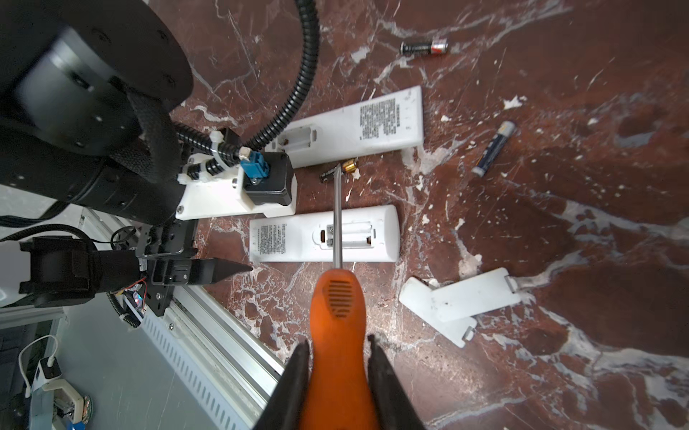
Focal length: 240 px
> Let me check the distance from the point at column 196, row 411 to the battery at column 422, row 47.
50.5 centimetres
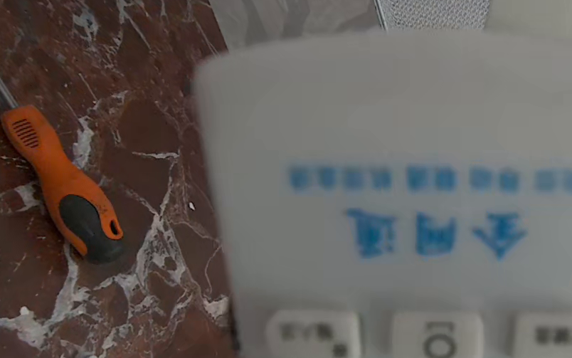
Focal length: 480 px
> Let me check the distance from the point at column 448, row 144 to the point at column 564, row 330.
2.4 centimetres
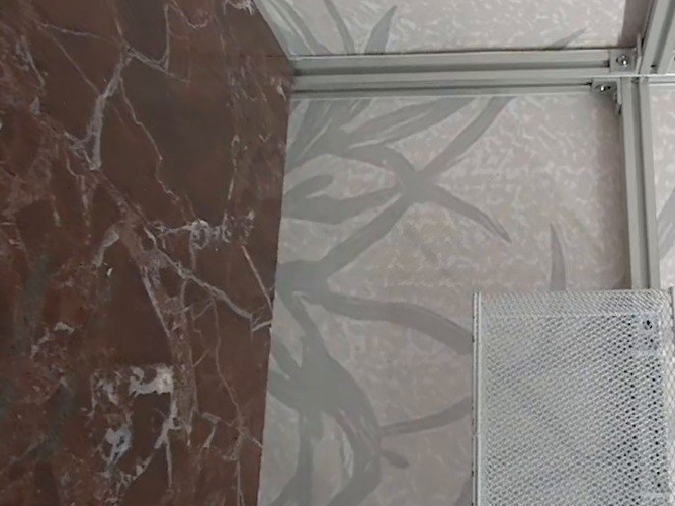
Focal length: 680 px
> Let me check the distance from the point at column 451, row 430 to the point at column 410, row 181.
25.8 centimetres
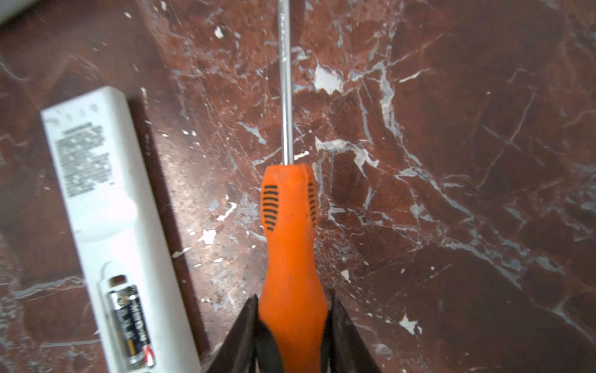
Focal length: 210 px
> Let me check the distance from the dark batteries at column 130, row 325 to the orange screwdriver handle at column 290, row 241.
12.5 centimetres
